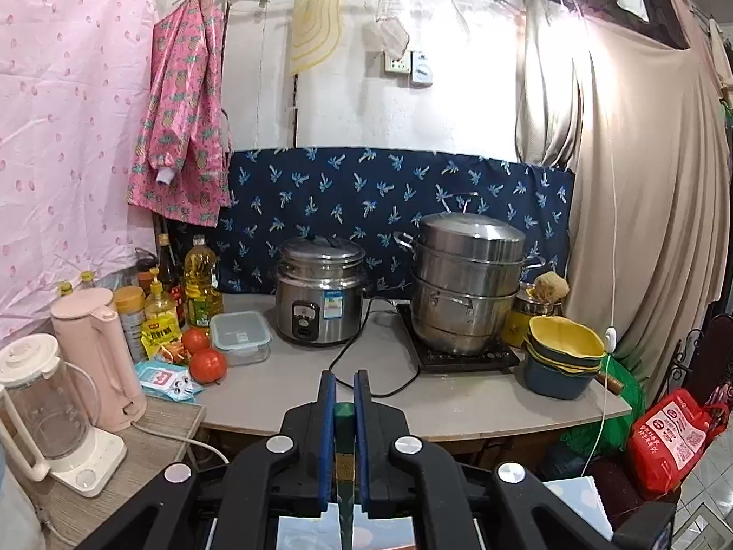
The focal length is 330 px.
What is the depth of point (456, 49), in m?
0.916
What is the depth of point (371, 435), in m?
0.083
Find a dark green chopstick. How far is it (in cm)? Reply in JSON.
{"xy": [345, 489], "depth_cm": 10.9}
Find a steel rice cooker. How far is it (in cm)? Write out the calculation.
Location: (321, 299)
Endpoints: (276, 287), (362, 296)
Size in pixels = √((362 − 276)² + (296 − 287)²) = 86 px
Physical size ≈ 22.9 cm
Depth = focal length × physical size ÷ size in pixels = 330 × 22.9 ÷ 86 = 87.9 cm
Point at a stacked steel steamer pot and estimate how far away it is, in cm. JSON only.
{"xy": [466, 288], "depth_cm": 72.1}
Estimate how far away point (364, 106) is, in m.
1.013
